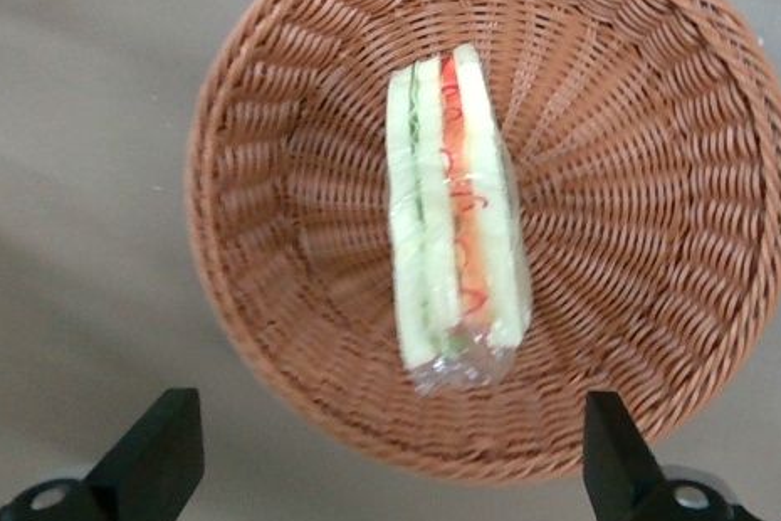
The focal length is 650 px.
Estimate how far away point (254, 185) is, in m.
0.34
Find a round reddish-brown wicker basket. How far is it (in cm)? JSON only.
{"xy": [640, 108], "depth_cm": 33.2}
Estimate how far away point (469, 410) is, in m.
0.37
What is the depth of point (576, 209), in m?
0.35
